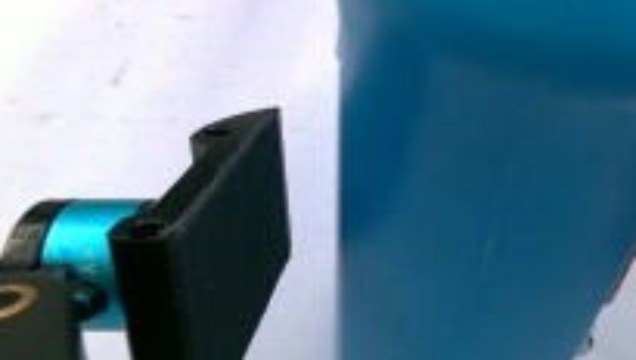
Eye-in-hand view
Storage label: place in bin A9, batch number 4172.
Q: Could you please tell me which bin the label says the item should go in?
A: The label says the item should go in bin A9.
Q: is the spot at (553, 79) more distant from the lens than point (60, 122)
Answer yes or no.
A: no
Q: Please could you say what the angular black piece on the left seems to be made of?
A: Apparently hard plastic
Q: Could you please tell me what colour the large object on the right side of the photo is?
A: The large object on the right is blue.
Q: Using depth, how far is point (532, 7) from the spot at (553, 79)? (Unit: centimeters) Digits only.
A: 0.8
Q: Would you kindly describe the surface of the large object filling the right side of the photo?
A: Smooth with faint scratches
